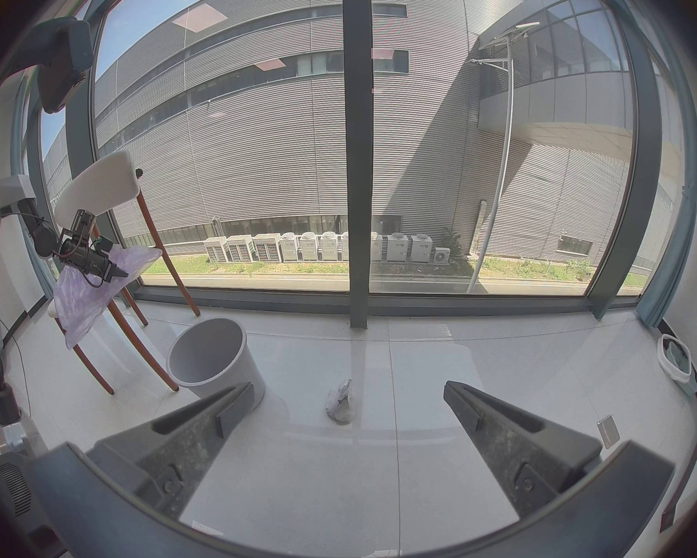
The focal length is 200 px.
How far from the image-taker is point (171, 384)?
509mm

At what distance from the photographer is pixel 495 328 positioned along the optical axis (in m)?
0.748

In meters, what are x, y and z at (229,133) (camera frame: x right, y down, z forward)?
(-0.439, -0.541, 0.590)

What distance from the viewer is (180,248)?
0.885 meters

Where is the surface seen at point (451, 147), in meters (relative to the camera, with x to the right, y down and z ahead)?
(0.356, -0.460, 0.590)

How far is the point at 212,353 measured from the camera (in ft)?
1.784

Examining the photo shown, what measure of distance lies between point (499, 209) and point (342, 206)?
25.14 inches

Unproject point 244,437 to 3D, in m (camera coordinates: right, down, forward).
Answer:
(-0.297, 0.448, 0.445)

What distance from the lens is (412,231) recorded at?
30.54 inches

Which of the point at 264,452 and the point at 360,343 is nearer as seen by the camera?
the point at 264,452

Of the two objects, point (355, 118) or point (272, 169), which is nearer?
point (355, 118)

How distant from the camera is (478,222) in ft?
2.368

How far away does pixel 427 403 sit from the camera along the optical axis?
1.723 feet

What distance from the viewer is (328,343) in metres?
0.736

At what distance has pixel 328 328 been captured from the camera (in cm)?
80.3

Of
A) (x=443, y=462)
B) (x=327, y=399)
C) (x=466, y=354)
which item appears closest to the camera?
(x=443, y=462)

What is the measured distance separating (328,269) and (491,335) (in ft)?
2.453

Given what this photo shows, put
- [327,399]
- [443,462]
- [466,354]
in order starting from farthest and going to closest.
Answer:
[466,354], [327,399], [443,462]

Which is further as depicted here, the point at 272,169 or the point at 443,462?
the point at 272,169

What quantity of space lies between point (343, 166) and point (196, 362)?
0.779m

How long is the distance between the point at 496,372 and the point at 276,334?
2.771 feet

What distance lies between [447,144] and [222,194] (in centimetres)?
87.8

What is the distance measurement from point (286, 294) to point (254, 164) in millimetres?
560
